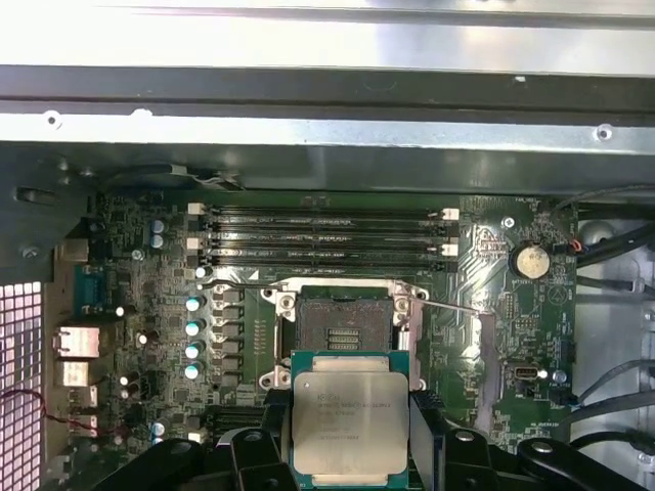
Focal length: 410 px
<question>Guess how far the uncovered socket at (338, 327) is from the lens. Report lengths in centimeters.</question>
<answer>Looks like 24.9 centimeters.</answer>
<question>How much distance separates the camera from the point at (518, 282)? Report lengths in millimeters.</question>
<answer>251 millimeters.</answer>
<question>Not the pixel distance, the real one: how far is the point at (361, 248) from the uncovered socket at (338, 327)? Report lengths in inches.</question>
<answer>About 2.0 inches.</answer>
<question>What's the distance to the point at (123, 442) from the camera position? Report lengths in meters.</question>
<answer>Depth: 0.253 meters.</answer>
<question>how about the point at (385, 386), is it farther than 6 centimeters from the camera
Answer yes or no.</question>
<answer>Yes.</answer>
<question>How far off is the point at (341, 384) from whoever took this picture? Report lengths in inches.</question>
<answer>Approximately 5.8 inches.</answer>
